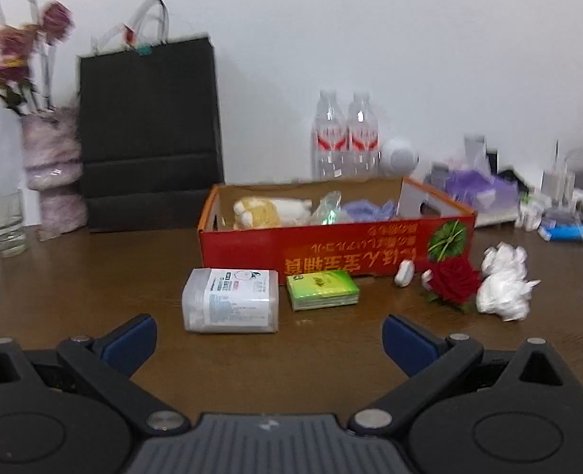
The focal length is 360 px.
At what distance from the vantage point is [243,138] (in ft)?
2.24

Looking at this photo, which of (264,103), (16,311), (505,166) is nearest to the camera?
(16,311)

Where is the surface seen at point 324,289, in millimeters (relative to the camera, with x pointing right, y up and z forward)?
(32, -51, 345)

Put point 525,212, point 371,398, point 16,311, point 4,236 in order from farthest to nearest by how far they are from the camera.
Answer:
point 525,212 > point 4,236 > point 16,311 > point 371,398

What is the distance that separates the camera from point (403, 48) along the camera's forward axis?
65.1 cm

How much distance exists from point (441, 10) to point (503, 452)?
85.0 cm

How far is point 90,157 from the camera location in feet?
1.78

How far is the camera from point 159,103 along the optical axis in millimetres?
532

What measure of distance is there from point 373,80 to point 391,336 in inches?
25.97

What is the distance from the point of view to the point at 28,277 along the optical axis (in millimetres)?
407

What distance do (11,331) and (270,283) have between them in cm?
28.8

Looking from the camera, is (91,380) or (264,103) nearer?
(91,380)

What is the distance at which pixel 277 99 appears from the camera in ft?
2.17

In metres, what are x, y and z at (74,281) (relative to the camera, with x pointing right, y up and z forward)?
(-0.283, -0.060, 0.400)

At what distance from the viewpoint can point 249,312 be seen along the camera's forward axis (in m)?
0.29

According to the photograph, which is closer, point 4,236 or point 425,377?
point 425,377

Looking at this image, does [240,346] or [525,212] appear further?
[525,212]

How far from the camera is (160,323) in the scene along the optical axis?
0.32 m

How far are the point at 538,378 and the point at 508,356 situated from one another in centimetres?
1.2

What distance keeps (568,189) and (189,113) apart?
78.5cm

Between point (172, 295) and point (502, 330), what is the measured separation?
345 mm

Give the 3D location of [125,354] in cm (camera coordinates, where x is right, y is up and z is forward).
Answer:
(-5.6, -4.1, 10.8)

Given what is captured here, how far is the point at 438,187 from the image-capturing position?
692 mm
